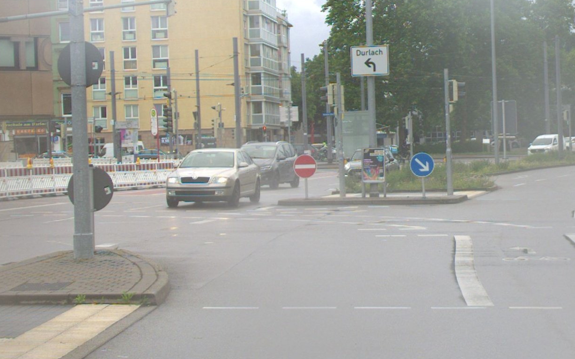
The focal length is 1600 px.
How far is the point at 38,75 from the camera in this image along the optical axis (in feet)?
213

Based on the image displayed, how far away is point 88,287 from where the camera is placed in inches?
633

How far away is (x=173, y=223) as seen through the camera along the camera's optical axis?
3060 centimetres

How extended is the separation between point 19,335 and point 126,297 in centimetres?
247

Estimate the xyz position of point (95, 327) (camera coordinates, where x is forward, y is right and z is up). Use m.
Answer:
(13.37, -1.59, -1.23)

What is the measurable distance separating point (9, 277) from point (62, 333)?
4.44 metres

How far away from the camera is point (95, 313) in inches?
572

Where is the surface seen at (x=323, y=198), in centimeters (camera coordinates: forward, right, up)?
(3950, 88, -48)

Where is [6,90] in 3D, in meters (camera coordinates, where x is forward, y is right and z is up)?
(63.96, -11.13, 3.52)

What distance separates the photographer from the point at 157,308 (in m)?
15.0

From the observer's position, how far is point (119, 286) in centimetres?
1598

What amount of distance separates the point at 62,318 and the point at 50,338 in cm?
139

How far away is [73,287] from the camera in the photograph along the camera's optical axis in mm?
16074

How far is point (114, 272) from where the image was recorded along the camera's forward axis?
58.8ft

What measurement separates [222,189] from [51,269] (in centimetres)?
2116

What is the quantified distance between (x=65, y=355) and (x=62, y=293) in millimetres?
3813

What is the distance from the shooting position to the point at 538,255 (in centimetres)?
2136

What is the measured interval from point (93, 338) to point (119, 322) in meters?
1.13
